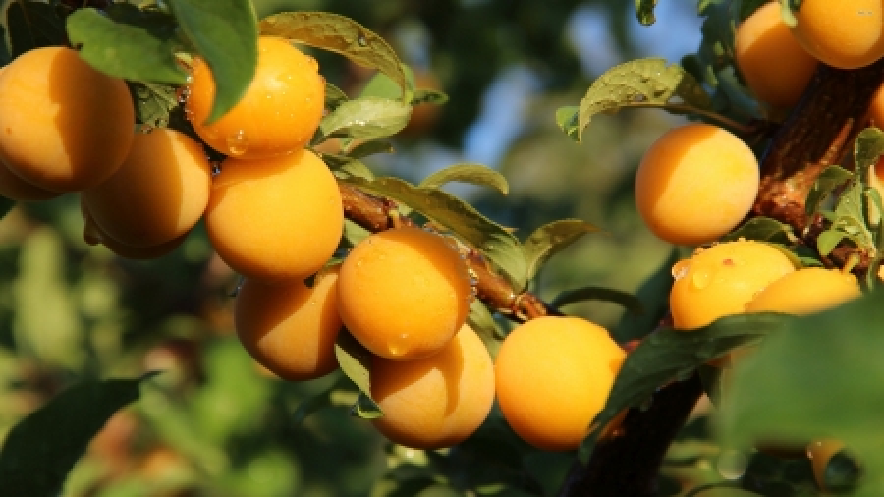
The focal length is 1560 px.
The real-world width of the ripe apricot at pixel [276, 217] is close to 3.1 centimeters.
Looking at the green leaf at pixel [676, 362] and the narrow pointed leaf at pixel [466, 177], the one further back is the narrow pointed leaf.
